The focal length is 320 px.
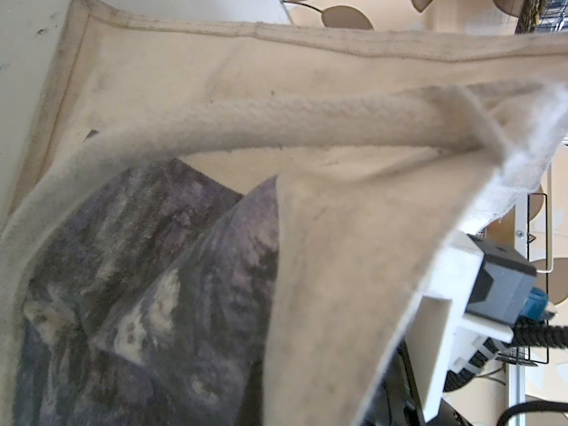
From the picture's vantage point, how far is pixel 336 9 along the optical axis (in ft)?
1.80

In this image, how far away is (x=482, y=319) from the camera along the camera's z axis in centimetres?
15.9

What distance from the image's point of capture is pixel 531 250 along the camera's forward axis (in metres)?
0.75

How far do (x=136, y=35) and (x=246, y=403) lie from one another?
23.4 cm

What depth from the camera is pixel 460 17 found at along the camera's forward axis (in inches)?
20.72

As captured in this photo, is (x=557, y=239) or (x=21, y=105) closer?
(x=21, y=105)

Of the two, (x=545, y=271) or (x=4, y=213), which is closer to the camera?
(x=4, y=213)

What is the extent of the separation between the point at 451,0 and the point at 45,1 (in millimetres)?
542

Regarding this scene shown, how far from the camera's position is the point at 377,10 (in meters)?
0.54

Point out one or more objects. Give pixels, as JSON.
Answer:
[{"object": "thick woven handle", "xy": [266, 117]}]

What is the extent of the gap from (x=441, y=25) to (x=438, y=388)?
571 mm

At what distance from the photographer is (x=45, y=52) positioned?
0.21m

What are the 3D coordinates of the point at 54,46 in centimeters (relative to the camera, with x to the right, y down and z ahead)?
(-16.0, -10.8, 21.6)

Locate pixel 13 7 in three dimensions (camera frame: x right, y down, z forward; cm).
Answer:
(-17.0, -12.0, 19.3)

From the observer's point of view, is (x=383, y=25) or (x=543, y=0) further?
(x=383, y=25)

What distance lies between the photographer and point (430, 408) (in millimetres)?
171

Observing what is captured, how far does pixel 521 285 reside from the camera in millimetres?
150

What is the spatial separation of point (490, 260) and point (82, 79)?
27.4cm
